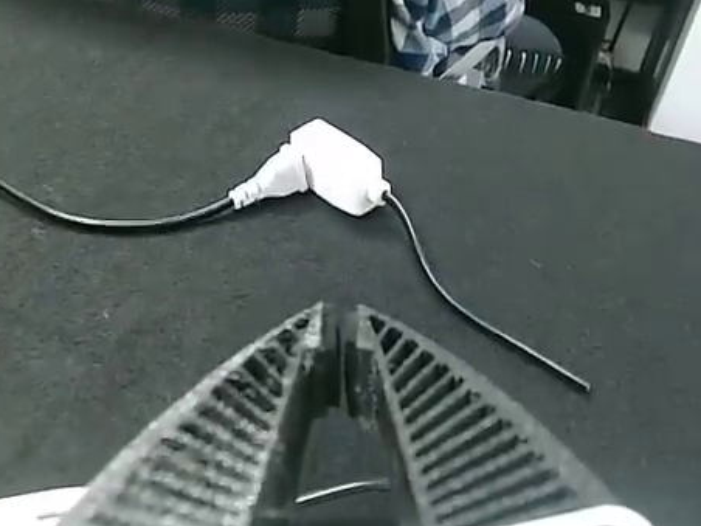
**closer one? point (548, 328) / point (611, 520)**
Pretty sure it's point (611, 520).

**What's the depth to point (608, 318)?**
I'd estimate 296 millimetres.

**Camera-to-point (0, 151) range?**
Somewhere near 367 millimetres.

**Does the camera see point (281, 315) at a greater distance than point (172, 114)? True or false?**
False

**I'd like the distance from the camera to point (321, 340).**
Somewhere near 122 millimetres.

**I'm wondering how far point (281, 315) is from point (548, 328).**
Close to 110 millimetres.

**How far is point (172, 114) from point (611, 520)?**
roughly 365 millimetres

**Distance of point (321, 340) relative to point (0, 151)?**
Roughly 307 millimetres.

